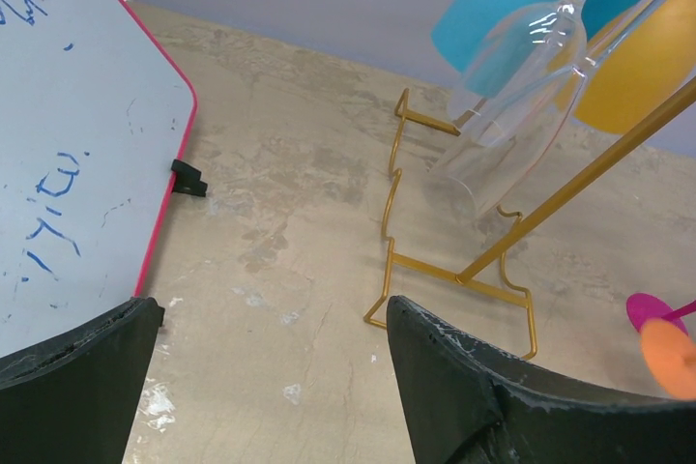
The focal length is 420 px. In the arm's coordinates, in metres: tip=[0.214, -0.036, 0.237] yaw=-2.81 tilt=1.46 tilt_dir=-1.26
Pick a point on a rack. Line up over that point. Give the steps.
Rack: pixel (572, 189)
Where the gripper would land: (224, 431)
Gap right in the picture: about 0.214 m
Gap up in the picture: about 0.126 m
Picture right, in the arm's axes = (cos(yaw), sin(yaw)) = (cos(-2.81), sin(-2.81)) = (-0.946, -0.326)
Picture up, in the arm's axes = (-sin(yaw), cos(yaw)) = (0.326, -0.946)
Move = gap right * picture right + gap up * picture up = 0.214 * (-0.946, -0.326) + 0.126 * (0.326, -0.946) = (-0.161, -0.189) m
Target = tip + move = (0.214, -0.036) + (-0.161, -0.189) = (0.053, -0.225) m
Length of the move = sqrt((-0.161)^2 + (-0.189)^2) = 0.248 m
Lined up already (within 0.02 m)? 0.248 >= 0.02, so no
